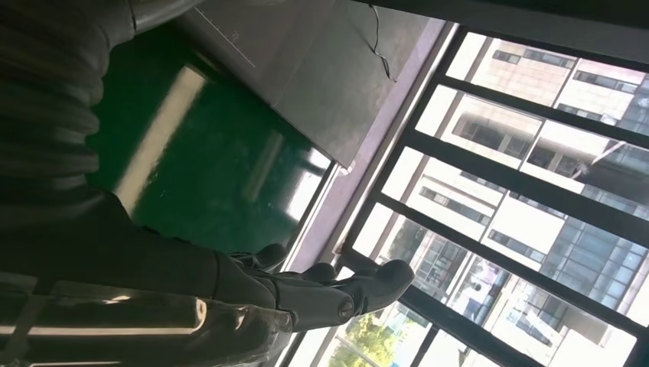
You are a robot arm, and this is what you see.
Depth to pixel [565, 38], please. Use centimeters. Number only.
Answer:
25
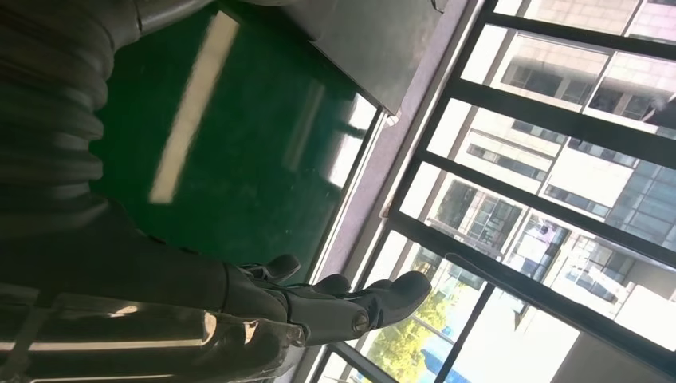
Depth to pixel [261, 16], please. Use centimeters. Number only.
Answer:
33
